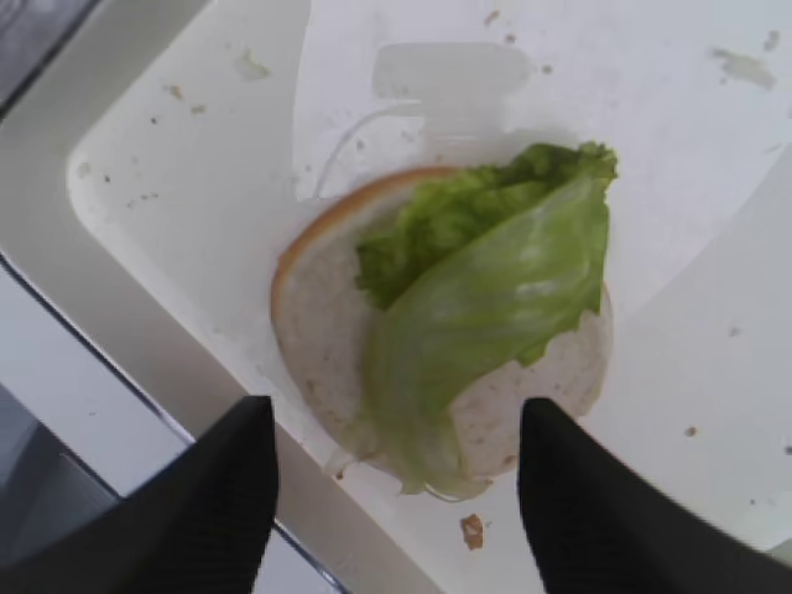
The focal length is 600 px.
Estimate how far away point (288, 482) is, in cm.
8.5
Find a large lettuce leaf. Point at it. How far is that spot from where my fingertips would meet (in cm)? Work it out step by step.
Where the fingertips would meet: at (398, 445), depth ≈ 11.9 cm
Large lettuce leaf: at (452, 210), depth ≈ 14.7 cm
Ahead = object depth − fingertip depth = 14.7 − 11.9 = 2.8 cm
Right of the fingertips ≈ 1.3 cm
Down from the fingertips ≈ -4.9 cm
Total distance = √(ahead² + right² + down²) = √(2.8² + 1.3² + (-4.9)²) = 5.8 cm
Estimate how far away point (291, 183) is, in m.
0.171
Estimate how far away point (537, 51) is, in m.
0.153
